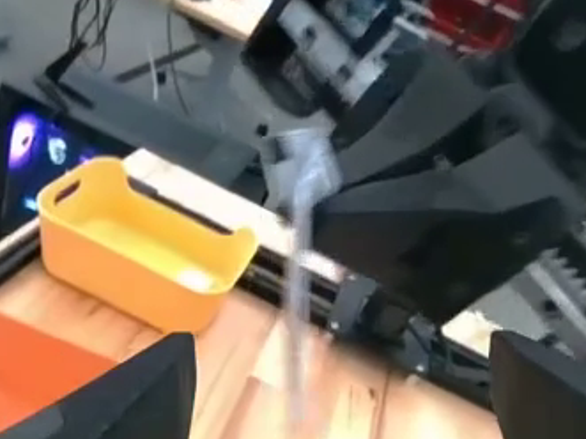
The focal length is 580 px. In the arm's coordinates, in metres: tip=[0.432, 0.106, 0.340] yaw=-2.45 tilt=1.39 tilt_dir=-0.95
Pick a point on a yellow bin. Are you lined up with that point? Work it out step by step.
Yellow bin: pixel (158, 280)
Where the gripper would land if lowered straight down: below the image
Gap right in the image ≈ -0.049 m
Gap up in the image ≈ 0.353 m
Image right, in the arm's axes = (cos(yaw), sin(yaw)) = (cos(-2.45), sin(-2.45)) = (-0.770, -0.638)
Image up, in the arm's axes = (-sin(yaw), cos(yaw)) = (0.638, -0.770)
Move = gap right × image right + gap up × image up = -0.049 × (-0.770, -0.638) + 0.353 × (0.638, -0.770) = (0.263, -0.241) m
New position = tip + move = (0.432, 0.106) + (0.263, -0.241) = (0.695, -0.135) m
Distance to move = √(0.263² + (-0.241)²) = 0.357 m
Lined up (within 0.02 m)? 0.357 ≥ 0.02, so no
